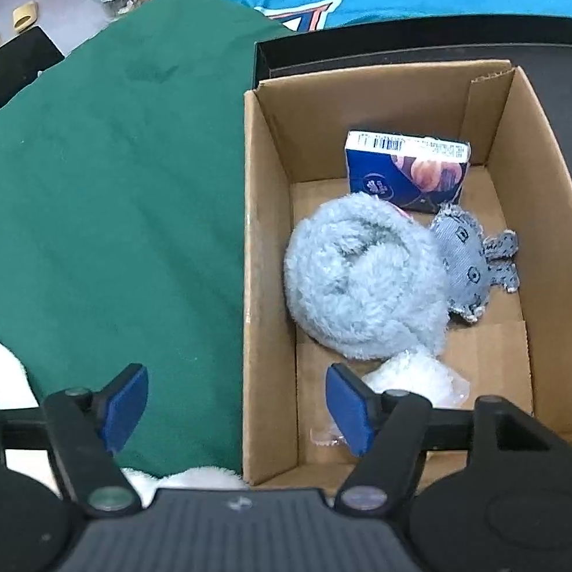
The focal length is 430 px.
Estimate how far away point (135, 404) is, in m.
0.118
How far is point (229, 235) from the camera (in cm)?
31.3
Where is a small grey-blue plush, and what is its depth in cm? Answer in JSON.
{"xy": [477, 263], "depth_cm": 21.5}
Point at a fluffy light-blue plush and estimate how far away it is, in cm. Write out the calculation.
Position in the image: (364, 273)
Endpoints: (360, 193), (371, 359)
Size in pixels = √((371 − 360)² + (359 − 193)²) = 166 px
Real size ≈ 8.2 cm
Depth = focal length × real size / size in pixels = 430 × 8.2 / 166 = 21.2 cm
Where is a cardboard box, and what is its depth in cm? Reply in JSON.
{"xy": [538, 349], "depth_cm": 19.1}
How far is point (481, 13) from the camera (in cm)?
27.1
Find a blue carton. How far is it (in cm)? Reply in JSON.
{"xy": [419, 174], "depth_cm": 22.6}
